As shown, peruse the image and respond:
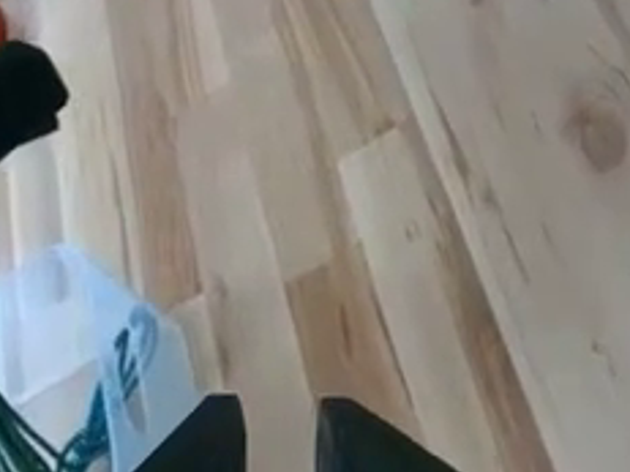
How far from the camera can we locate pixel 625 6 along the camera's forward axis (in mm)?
398

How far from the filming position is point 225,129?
49.7 cm

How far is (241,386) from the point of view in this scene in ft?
1.376

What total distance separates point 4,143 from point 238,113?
0.757 ft

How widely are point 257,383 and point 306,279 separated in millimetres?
55

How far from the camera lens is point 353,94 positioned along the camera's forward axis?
45.7 cm

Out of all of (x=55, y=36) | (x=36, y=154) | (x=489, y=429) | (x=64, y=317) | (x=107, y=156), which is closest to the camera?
(x=489, y=429)

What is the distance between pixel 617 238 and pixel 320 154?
0.154m

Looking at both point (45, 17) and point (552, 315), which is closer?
point (552, 315)

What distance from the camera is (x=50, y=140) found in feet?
1.914

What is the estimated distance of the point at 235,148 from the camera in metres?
0.486

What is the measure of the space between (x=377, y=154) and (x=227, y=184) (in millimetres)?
90

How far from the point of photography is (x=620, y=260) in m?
0.353

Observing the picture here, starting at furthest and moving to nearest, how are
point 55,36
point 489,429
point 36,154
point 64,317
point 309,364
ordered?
1. point 55,36
2. point 36,154
3. point 64,317
4. point 309,364
5. point 489,429

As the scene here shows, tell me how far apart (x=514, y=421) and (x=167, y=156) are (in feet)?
0.852

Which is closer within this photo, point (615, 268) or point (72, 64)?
point (615, 268)

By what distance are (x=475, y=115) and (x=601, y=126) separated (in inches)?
2.22

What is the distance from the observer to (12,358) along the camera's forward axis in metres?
0.515

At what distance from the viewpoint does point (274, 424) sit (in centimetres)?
40.2

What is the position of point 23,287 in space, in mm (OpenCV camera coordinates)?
(-178, 31, 521)

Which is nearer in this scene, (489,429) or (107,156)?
(489,429)

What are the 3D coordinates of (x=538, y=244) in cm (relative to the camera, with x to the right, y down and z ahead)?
(8.9, 0.4, 37.3)

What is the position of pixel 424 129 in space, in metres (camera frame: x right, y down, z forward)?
(0.049, -0.049, 0.426)
